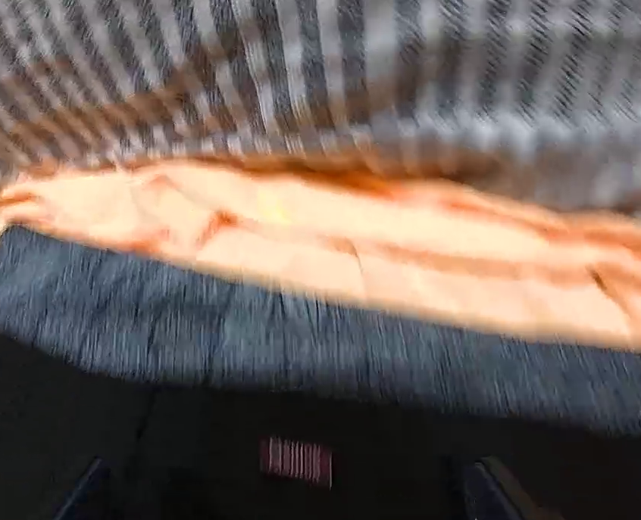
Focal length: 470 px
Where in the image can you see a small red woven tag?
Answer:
<295, 462>
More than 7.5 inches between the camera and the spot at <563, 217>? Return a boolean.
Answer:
false
